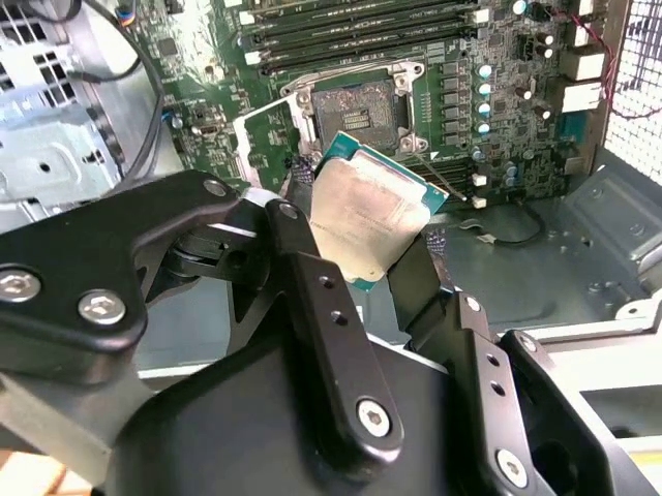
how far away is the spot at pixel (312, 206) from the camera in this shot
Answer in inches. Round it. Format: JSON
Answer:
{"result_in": 6}
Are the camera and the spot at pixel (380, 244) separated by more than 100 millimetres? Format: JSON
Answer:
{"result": true}
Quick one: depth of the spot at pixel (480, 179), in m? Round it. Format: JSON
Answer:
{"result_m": 0.31}
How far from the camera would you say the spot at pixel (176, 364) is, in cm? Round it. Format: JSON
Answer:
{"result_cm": 25}
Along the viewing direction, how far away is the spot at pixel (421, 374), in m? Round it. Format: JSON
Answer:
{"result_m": 0.09}
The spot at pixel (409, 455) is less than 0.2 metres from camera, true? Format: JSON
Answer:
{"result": true}
